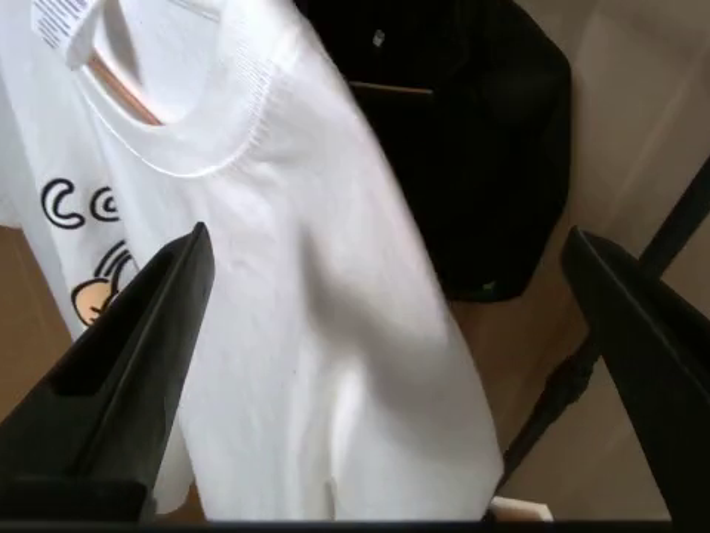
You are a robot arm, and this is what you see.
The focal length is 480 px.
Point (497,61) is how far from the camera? About 0.493 m.
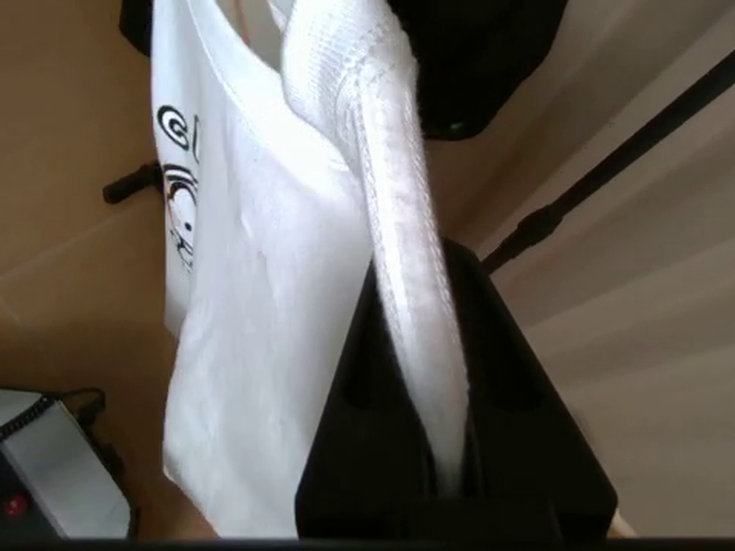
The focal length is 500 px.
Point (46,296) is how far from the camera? About 1.094 m.
